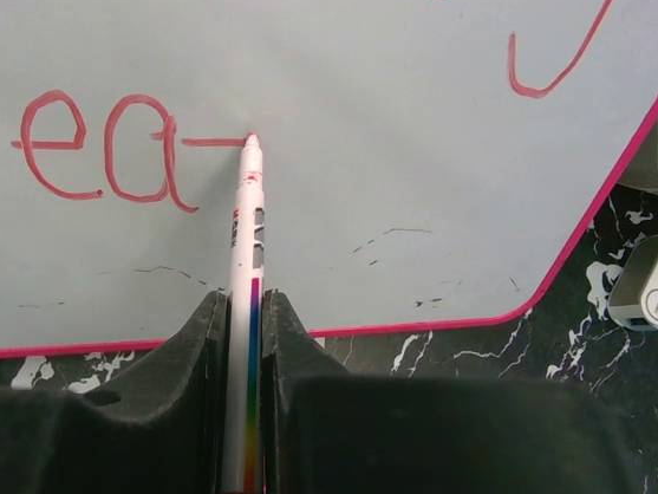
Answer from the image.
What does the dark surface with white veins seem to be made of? Marble or similar stone
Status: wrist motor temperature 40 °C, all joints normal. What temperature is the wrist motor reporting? 40 °C
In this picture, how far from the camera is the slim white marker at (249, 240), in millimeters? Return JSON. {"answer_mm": 149}
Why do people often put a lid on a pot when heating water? A lid keeps heat in, so the water boils sooner.
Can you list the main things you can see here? Whiteboard, marker, black gripper, dark marbled surface, grey object
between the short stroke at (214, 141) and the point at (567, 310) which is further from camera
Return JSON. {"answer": "point at (567, 310)"}
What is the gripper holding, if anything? A white marker with a red tip
